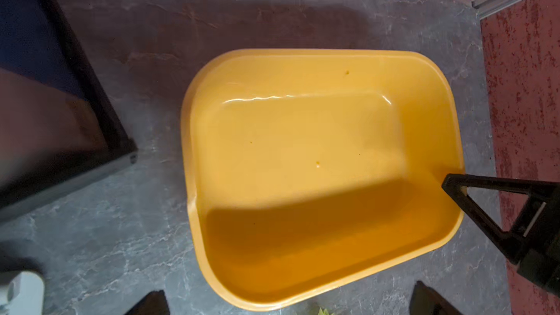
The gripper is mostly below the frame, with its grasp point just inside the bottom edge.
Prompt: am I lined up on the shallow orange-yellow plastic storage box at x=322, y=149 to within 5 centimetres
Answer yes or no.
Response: Yes

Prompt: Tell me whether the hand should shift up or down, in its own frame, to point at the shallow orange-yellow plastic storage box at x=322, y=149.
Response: Down

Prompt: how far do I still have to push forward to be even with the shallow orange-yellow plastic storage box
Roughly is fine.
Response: About 17 centimetres

